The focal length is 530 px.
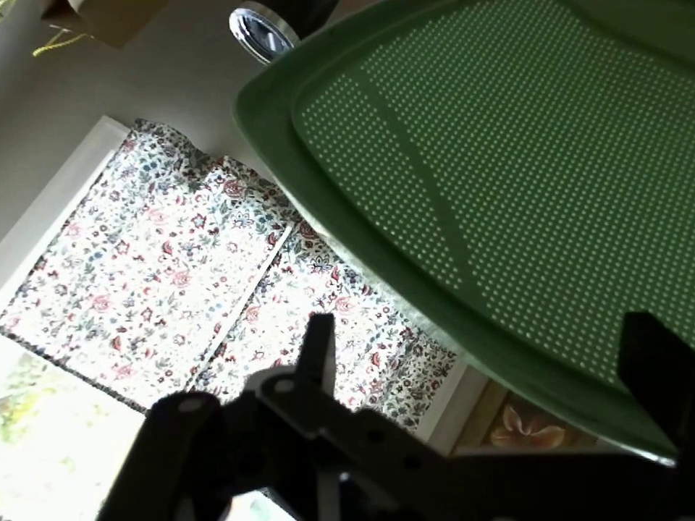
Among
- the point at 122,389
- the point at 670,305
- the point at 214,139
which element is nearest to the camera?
the point at 670,305

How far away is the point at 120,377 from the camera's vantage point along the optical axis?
145.8 cm

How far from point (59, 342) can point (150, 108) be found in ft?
2.33

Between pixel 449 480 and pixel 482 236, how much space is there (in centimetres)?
12.9

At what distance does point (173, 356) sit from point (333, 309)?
1.470ft

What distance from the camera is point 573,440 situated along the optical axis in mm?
1420

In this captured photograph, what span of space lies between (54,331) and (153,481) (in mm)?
1582

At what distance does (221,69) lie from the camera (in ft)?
5.42

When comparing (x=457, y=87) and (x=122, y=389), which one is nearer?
(x=457, y=87)

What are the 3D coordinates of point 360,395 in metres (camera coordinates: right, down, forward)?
(0.038, 0.374, 1.465)

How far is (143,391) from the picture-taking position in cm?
145.3

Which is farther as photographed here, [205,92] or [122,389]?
[205,92]

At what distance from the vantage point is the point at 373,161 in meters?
0.21

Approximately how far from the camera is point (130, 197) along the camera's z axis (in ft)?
5.02

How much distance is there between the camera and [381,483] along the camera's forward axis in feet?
0.26

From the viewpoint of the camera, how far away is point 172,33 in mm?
1683

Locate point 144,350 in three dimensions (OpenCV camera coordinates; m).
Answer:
(-0.544, 0.243, 1.468)

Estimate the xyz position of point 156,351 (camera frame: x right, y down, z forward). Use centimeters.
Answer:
(-51.4, 24.6, 146.8)

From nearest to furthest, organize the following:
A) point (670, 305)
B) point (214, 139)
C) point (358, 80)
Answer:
point (670, 305) → point (358, 80) → point (214, 139)

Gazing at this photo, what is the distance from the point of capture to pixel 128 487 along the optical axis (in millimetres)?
88

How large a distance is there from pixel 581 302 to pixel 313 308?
1.33 metres

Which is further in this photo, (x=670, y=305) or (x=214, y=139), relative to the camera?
(x=214, y=139)

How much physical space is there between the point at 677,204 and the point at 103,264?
4.989 ft
